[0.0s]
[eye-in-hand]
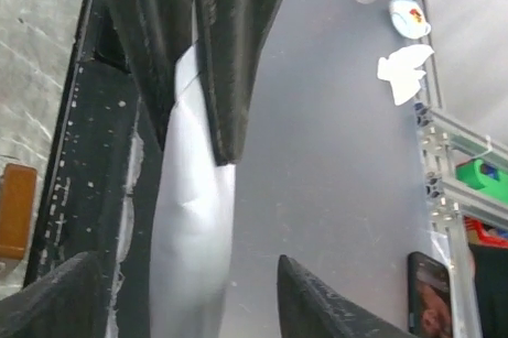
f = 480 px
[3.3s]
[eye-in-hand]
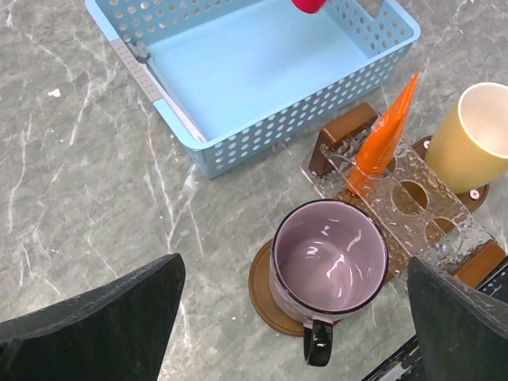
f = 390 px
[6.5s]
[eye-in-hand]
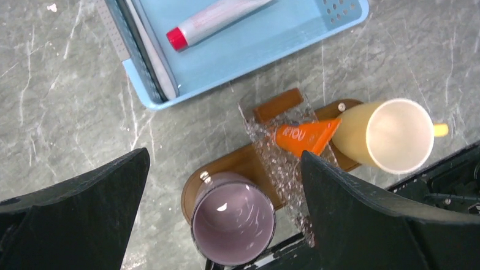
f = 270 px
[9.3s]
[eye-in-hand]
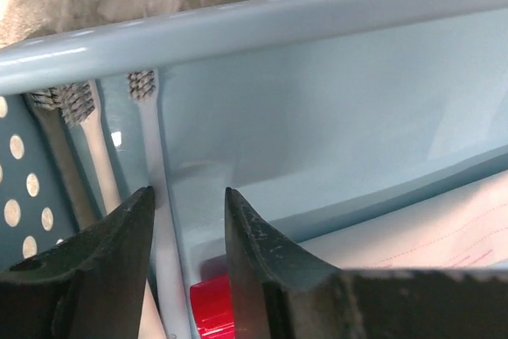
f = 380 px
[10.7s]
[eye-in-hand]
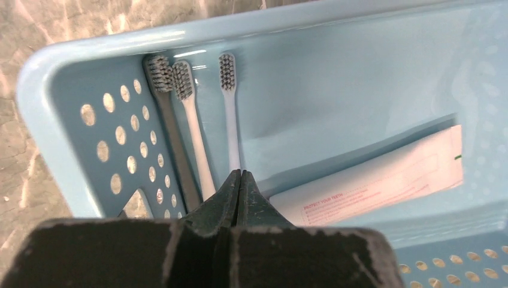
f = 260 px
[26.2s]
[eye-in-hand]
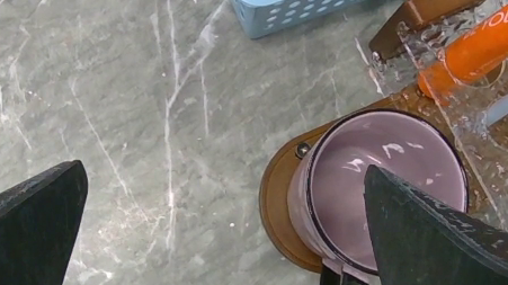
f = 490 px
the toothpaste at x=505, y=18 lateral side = right
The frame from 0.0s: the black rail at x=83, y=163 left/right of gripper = left
